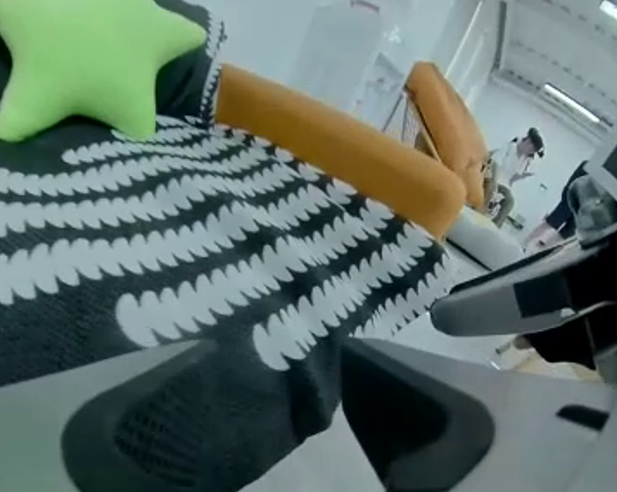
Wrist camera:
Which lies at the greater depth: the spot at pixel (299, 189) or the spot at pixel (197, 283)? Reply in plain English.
The spot at pixel (299, 189) is farther.

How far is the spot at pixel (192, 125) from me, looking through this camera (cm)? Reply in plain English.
50.3 cm or so.

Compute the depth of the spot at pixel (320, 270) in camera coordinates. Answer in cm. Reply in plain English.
30.2 cm or so.

